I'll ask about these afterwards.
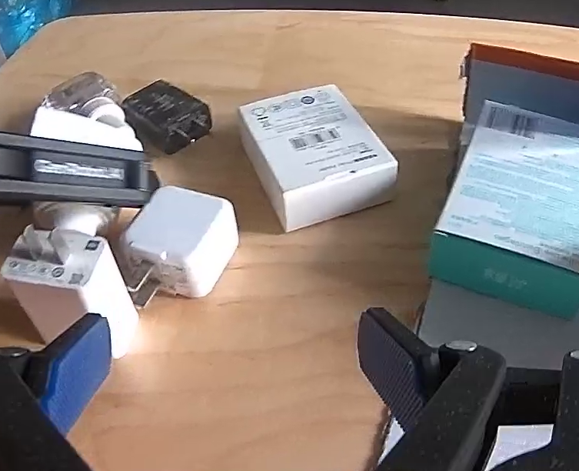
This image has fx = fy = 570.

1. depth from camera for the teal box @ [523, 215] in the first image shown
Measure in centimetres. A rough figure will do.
22 cm
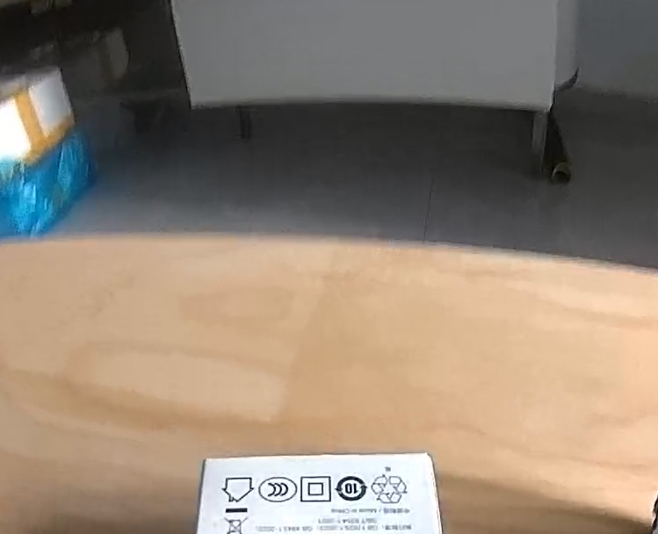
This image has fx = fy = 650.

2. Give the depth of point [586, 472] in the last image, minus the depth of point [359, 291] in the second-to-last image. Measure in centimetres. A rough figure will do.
-5 cm
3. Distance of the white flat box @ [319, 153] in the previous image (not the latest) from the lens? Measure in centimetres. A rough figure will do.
27 cm
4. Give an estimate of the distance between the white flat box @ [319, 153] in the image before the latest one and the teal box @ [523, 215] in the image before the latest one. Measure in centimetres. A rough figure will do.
10 cm
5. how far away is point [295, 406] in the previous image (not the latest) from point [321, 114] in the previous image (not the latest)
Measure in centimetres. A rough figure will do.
15 cm
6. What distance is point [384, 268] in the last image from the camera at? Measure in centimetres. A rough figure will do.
28 cm
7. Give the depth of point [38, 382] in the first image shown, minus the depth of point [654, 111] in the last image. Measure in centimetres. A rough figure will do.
-122 cm
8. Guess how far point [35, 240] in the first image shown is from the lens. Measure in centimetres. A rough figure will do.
21 cm
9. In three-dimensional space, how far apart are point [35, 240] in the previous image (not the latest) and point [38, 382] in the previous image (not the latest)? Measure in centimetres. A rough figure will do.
13 cm
